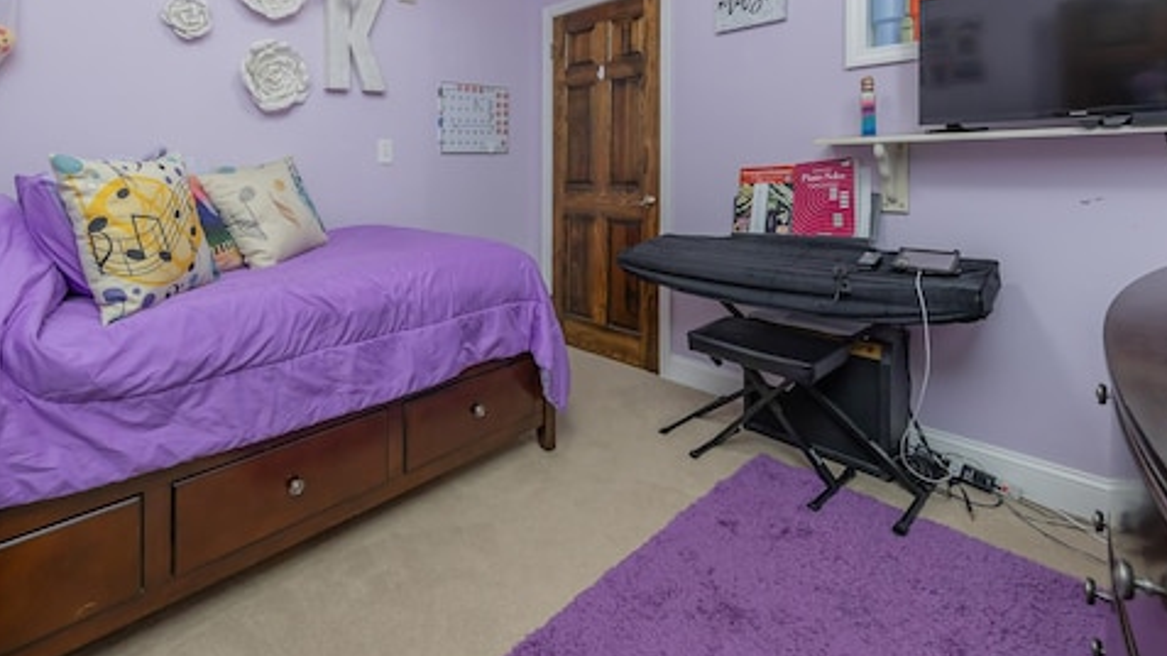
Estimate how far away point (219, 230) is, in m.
2.059
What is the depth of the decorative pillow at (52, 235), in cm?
148.9
